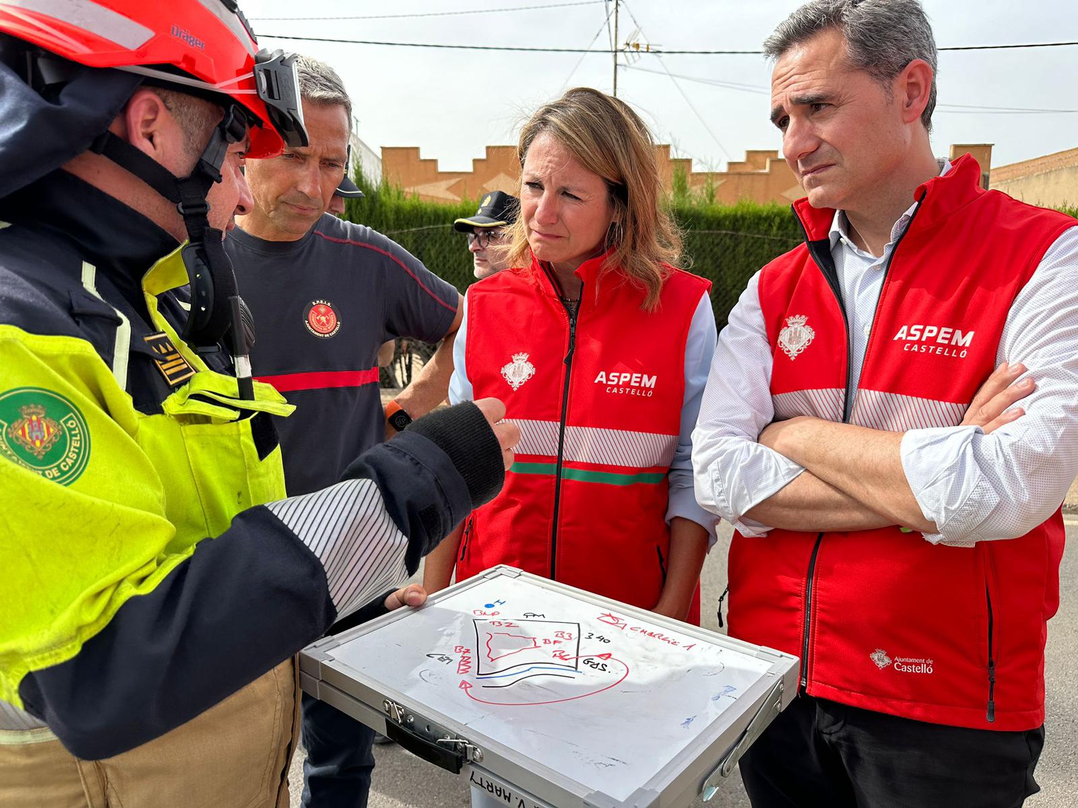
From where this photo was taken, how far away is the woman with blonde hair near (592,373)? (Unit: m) 1.315 metres or so.
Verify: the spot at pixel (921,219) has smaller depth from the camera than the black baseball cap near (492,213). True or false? True.
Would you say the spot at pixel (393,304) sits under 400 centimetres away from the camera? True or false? True.
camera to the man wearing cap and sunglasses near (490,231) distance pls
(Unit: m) The depth is 3.183 metres.
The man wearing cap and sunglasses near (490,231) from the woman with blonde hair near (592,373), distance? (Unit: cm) About 195.4 centimetres, straight-line.
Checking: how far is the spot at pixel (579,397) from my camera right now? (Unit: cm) Looks like 131.3 centimetres.
